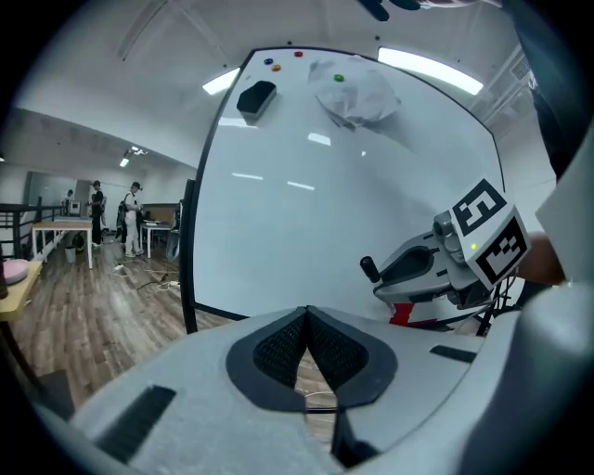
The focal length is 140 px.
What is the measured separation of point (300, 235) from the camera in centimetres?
29.7

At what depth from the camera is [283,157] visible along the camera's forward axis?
290mm

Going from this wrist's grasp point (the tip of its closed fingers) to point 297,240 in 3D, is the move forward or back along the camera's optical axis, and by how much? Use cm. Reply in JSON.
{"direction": "forward", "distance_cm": 18.8}

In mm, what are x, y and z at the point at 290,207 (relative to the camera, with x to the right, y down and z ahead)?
(-20, -62, 295)

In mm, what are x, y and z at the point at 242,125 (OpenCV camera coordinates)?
(-145, -283, 288)

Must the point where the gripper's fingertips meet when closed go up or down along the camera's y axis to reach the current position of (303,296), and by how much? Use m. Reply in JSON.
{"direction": "down", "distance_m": 0.083}

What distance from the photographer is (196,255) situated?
0.999 ft

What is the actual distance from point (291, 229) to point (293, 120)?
0.271 m

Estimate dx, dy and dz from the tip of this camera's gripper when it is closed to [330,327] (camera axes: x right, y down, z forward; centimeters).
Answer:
(1.1, 0.1, -3.5)

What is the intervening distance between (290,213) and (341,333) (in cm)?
25.4

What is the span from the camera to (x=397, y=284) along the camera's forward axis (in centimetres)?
15.5

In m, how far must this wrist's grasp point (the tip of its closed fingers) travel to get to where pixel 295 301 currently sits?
0.218

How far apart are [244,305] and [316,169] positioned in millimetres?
362

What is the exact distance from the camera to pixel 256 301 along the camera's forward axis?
30.7cm

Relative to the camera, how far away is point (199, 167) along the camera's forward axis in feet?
0.957

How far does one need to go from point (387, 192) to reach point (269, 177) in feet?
0.891

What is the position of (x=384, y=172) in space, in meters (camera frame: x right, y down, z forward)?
(0.201, -0.152, 0.285)

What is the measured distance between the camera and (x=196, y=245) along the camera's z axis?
303mm

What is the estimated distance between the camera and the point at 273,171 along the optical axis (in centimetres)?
29.2

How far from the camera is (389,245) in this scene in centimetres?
29.2

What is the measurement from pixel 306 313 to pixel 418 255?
0.180 meters

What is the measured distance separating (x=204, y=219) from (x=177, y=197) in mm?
3085
